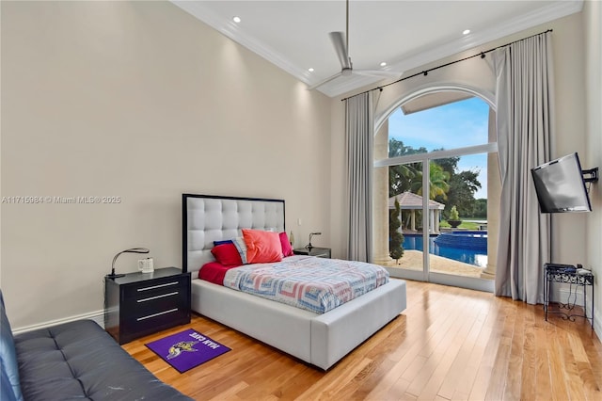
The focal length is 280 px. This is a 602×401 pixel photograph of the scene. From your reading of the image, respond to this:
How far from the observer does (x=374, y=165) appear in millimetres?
5488

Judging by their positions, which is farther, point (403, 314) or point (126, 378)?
point (403, 314)

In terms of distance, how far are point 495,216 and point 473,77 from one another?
2.16 meters

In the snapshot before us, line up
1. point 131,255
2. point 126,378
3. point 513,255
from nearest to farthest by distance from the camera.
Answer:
point 126,378 < point 131,255 < point 513,255

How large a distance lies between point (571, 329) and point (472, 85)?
3.46m

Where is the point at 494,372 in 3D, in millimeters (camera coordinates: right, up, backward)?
(1445, -1283, -2074)

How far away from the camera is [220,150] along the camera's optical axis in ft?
12.9

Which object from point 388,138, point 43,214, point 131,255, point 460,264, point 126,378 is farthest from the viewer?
point 388,138

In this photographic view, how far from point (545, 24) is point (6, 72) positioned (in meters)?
6.06

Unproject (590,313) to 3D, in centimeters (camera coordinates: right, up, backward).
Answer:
(328, -128, -314)

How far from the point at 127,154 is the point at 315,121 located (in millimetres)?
3577

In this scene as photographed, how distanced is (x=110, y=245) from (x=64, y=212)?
0.51 meters

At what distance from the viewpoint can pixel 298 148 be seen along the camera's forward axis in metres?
5.21

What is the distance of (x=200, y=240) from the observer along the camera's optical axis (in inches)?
138

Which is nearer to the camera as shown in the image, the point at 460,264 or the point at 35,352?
the point at 35,352

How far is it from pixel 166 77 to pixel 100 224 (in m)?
1.86

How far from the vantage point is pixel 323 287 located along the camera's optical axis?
7.72 feet

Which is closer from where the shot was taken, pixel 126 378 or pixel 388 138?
pixel 126 378

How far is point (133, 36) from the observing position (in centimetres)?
308

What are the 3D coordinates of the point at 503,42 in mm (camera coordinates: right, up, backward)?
(2953, 2296, -4043)

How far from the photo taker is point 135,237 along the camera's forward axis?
308cm

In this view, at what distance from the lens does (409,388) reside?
74.5 inches

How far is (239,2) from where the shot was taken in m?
3.54
